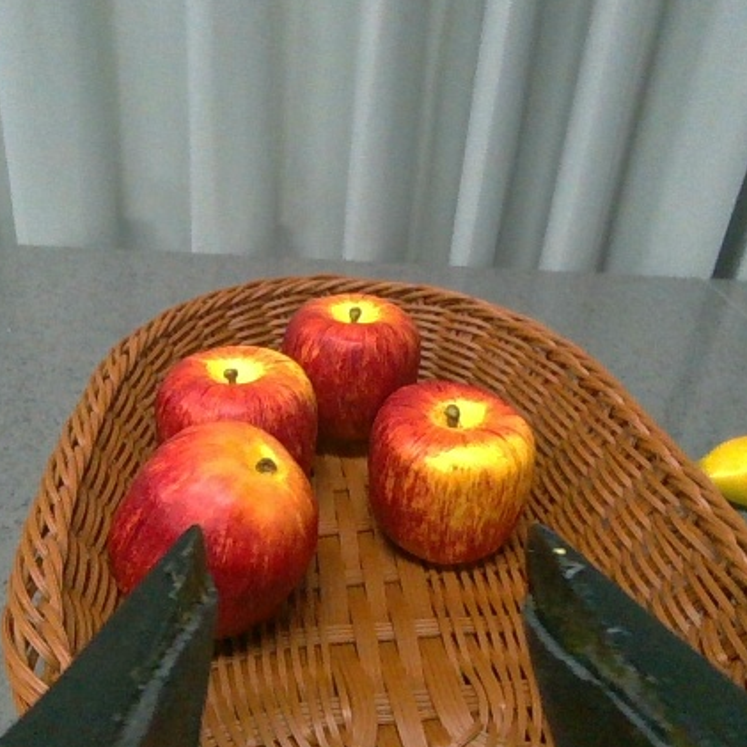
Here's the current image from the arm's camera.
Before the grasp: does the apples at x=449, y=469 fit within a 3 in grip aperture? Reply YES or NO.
YES
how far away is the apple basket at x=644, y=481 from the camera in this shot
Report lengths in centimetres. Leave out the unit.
28.1
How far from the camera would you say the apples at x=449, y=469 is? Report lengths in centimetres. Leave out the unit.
27.0
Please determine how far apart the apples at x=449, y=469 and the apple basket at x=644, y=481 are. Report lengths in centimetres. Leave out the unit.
8.2
